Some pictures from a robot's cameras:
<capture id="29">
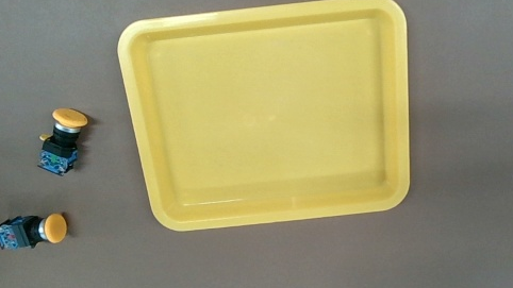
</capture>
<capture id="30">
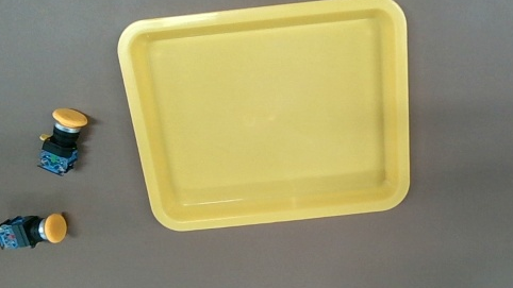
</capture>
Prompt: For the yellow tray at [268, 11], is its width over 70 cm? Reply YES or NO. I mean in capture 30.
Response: NO

